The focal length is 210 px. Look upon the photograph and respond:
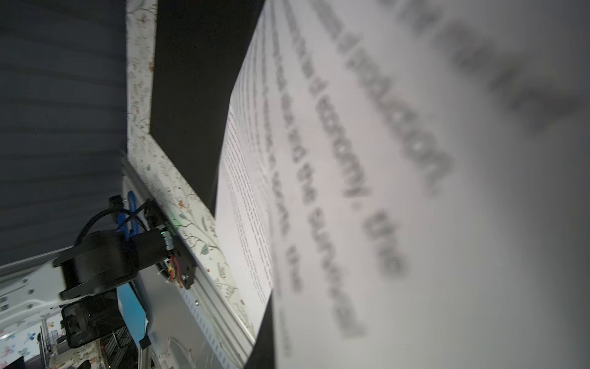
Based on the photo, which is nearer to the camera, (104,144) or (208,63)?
(208,63)

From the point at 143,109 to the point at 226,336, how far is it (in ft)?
1.408

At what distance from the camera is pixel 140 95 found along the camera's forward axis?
1.394 ft

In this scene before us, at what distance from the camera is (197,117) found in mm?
296

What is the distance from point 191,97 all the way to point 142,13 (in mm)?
214

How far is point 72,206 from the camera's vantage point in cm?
54.9

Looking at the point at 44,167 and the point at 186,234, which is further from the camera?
the point at 44,167

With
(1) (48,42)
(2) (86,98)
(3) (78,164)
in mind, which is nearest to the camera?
(1) (48,42)

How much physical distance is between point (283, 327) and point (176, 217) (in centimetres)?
34.7

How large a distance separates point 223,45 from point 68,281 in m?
0.385

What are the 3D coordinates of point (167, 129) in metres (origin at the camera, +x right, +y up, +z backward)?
(-0.205, 0.082, -0.363)

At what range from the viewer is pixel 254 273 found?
17.6 cm

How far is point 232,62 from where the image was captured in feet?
0.764

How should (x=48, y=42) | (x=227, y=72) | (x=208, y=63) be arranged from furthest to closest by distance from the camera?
(x=48, y=42)
(x=208, y=63)
(x=227, y=72)

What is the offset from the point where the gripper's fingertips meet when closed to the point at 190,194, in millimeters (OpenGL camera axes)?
(-156, 28, -252)

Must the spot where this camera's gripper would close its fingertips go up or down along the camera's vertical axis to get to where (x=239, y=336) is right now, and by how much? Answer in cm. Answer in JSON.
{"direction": "down", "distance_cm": 17.2}

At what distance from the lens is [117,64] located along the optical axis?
18.70 inches

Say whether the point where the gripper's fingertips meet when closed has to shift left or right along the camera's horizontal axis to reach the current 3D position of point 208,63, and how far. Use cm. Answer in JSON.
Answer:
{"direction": "left", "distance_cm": 9.6}

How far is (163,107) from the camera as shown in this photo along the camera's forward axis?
14.15 inches

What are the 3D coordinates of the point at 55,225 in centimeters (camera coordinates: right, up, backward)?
(-60.2, -11.2, -54.1)

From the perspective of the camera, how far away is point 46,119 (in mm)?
438

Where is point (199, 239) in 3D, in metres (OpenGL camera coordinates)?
(-0.145, -0.095, -0.351)

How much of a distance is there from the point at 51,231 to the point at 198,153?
1.841ft

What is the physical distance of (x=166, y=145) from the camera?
0.374 m

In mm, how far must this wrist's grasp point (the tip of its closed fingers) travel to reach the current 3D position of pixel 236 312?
262

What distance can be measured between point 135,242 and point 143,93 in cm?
27.0

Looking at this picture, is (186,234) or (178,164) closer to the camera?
(178,164)
